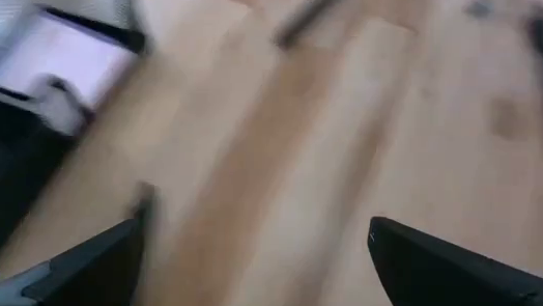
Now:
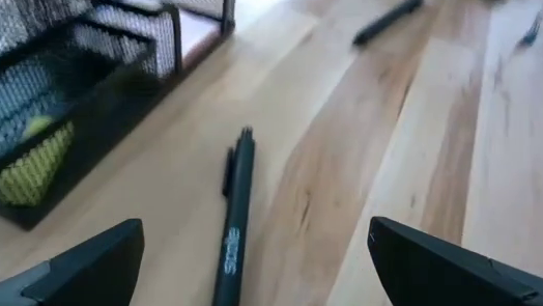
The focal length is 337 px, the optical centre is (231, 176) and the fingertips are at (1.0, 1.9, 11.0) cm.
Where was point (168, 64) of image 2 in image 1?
[73, 121]
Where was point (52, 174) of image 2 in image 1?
out of view
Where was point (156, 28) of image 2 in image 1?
[42, 109]
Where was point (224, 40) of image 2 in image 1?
[142, 57]
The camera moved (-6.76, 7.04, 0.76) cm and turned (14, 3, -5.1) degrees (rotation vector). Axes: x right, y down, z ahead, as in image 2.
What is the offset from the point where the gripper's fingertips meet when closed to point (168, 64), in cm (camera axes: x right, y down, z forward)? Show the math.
In image 1: (73, 121)
Lens distortion: small
Corrected for the turn = (73, 121) rotated by (-14, -3, 5.1) degrees = (55, 189)
Disparity in y = 189 − 64 = 125 px
Pixels from centre = 189 − 176 = 13 px
Depth = (focal length × move down − pixels from centre × move ahead) ÷ disparity = (337 × 7.04 − 13 × 0.76) ÷ 125 = (2372.48 − 9.88) ÷ 125 = 2362.6 ÷ 125 = 18.9 cm
Right of the camera = (x − centre x) × depth ÷ focal length = (168 − 231) × 18.9 ÷ 337 = -3.5 cm
Down from the camera = (y − centre y) × depth ÷ focal length = (64 − 176) × 18.9 ÷ 337 = -6.3 cm
Offset = (right, down, depth) − fingertips = (-3.5, -6.3, 18.9) − (1.0, 1.9, 11.0) = (-4.5, -8.2, 7.9) cm
Between the fingers? no
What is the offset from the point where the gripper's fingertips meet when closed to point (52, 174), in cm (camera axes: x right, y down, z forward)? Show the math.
In image 1: out of view, so can't triangulate
Depth by eye ≈ 14.1 cm
Right of the camera = (x − centre x) × depth ÷ focal length = (52 − 231) × 14.1 ÷ 337 = -7.5 cm
Down from the camera = (y − centre y) × depth ÷ focal length = (174 − 176) × 14.1 ÷ 337 = -0.1 cm
Offset = (right, down, depth) − fingertips = (-7.5, -0.1, 14.1) − (1.0, 1.9, 11.0) = (-8.5, -2.0, 3.1) cm
Between the fingers? no
